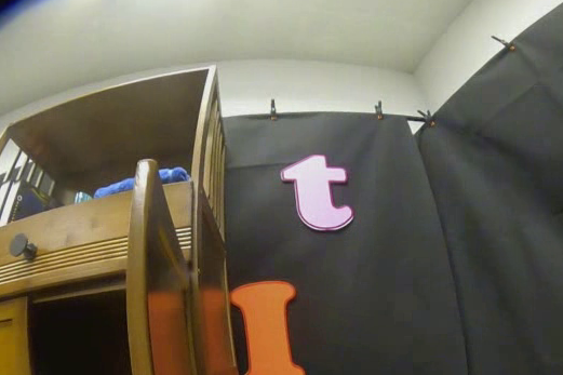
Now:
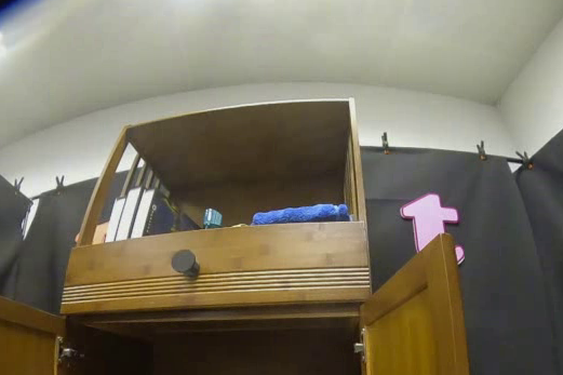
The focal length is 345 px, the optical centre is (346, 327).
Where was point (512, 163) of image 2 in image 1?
[413, 122]
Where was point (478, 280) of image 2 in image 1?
[369, 241]
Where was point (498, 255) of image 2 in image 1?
[393, 213]
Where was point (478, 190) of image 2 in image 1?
[371, 149]
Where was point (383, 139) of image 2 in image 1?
[271, 107]
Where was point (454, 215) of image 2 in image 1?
[341, 175]
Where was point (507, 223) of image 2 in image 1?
[402, 181]
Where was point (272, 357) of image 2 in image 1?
hidden
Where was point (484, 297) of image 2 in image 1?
[375, 260]
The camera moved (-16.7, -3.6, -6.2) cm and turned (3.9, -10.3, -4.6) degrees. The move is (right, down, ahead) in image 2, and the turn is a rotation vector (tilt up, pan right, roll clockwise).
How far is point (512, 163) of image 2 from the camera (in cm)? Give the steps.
Match in image 1: (413, 122)
Lens distortion: too large to triangulate
Depth ≈ 127.7 cm
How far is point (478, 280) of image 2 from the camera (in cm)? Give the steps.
Match in image 1: (369, 241)
Lens distortion: too large to triangulate
Depth ≈ 107.0 cm
